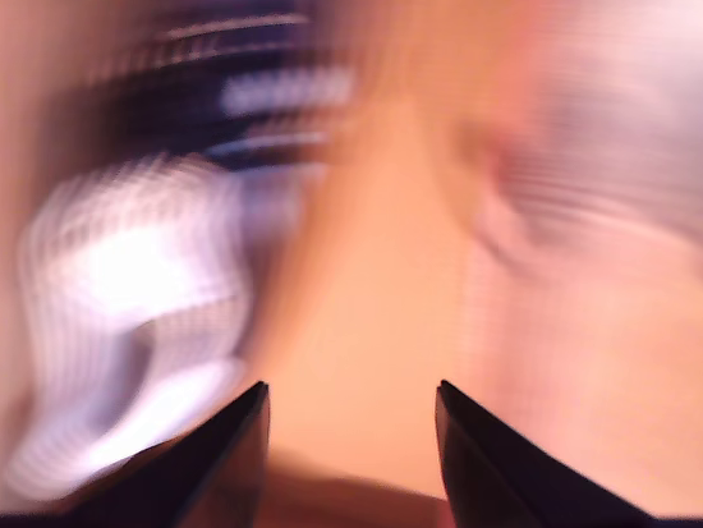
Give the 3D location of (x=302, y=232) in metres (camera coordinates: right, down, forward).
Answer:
(-0.026, -0.017, 0.306)

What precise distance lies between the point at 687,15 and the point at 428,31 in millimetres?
108

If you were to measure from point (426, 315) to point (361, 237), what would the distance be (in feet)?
0.17

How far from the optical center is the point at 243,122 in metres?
0.30

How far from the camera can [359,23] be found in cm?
28.4

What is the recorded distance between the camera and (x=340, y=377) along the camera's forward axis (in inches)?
12.20

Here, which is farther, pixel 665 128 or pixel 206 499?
pixel 665 128

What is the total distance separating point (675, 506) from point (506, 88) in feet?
0.69

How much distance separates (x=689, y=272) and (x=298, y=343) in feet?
0.62

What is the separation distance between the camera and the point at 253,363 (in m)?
0.32

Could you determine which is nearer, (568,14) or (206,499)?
(206,499)

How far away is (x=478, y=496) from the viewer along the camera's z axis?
0.332 feet

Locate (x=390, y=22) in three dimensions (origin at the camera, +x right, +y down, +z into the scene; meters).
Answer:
(0.018, -0.115, 0.280)

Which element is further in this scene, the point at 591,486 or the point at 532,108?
the point at 532,108

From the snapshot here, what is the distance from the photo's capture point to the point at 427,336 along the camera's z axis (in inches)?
11.61

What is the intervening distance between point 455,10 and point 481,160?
6.9 cm

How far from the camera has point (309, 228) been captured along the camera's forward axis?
0.30 meters

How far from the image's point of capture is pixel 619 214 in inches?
10.42

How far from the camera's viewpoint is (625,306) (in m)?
0.27

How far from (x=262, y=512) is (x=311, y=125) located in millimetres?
218

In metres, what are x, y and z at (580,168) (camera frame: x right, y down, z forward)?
(0.104, -0.043, 0.267)
